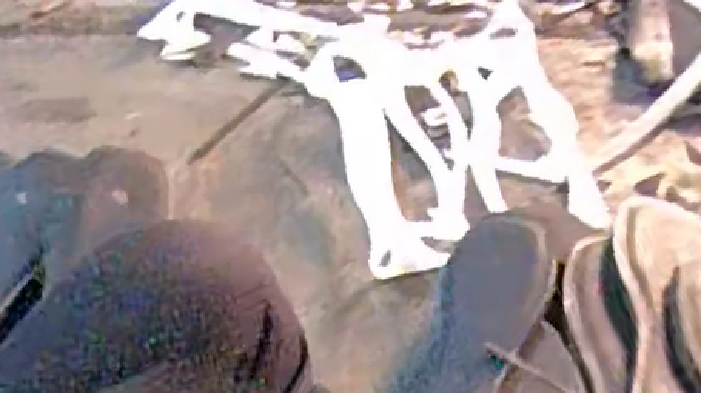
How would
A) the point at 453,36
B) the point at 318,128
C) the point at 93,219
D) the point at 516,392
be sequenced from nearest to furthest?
the point at 516,392 → the point at 93,219 → the point at 318,128 → the point at 453,36

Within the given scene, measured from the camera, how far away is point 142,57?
107.7 centimetres

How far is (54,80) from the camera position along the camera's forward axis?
1.066 m

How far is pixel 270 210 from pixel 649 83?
421 millimetres

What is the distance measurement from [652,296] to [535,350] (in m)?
0.096

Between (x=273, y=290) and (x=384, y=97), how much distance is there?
0.236 metres

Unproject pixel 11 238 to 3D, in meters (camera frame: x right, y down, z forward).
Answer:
(-0.281, 0.035, 0.891)

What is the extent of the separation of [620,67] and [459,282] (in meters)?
0.382

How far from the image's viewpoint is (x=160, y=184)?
92.0cm

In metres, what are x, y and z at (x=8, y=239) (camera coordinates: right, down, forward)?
(-0.281, 0.036, 0.883)

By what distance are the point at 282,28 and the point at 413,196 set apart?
0.301 m

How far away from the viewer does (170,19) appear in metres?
1.135

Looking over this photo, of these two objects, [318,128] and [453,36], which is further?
[453,36]

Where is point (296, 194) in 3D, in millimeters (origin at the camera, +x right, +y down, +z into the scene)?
(-49, -1, 975)

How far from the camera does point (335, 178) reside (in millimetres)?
982

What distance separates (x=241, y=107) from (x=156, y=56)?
10.1 centimetres

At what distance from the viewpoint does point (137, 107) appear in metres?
1.055

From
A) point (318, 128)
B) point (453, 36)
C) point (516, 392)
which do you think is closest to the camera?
point (516, 392)

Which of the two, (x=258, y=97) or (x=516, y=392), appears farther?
(x=258, y=97)

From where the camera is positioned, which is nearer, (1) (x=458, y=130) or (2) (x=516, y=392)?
(2) (x=516, y=392)

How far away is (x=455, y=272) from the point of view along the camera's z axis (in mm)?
862

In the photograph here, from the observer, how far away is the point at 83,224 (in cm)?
90.9

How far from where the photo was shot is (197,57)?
1.111m
